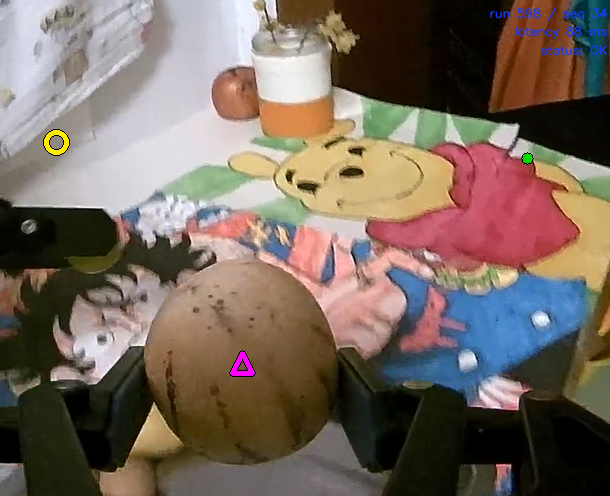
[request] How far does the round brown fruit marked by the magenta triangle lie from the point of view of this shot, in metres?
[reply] The camera is 0.115 m from the round brown fruit marked by the magenta triangle.
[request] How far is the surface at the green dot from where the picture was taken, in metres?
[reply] About 0.513 m from the camera.
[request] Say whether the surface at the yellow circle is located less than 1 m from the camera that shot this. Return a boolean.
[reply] true
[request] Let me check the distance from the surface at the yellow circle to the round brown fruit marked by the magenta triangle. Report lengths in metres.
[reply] Roughly 0.484 m in a straight line.
